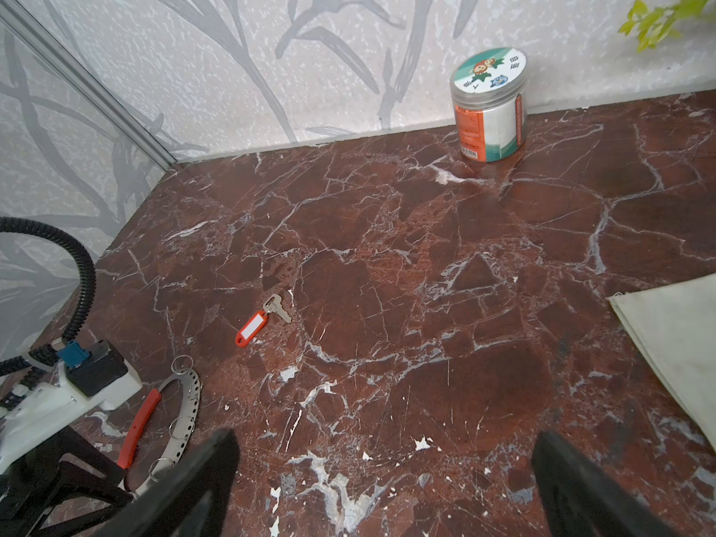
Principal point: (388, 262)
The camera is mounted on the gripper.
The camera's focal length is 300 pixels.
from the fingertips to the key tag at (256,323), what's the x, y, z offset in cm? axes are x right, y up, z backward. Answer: -15.3, -1.0, -28.0
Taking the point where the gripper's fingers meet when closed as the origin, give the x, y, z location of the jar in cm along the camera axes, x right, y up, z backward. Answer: 11.7, 24.0, -22.8
